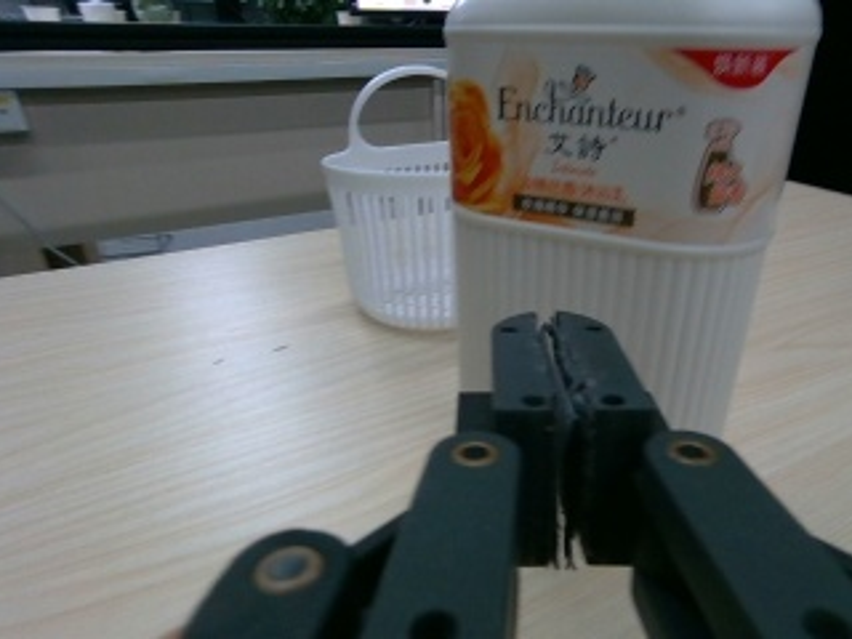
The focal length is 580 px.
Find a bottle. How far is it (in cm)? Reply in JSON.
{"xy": [627, 99], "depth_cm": 14.3}
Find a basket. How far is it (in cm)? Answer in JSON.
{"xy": [390, 179], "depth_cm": 30.0}
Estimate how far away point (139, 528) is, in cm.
21.2
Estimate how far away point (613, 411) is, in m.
0.078
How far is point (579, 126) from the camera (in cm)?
15.1
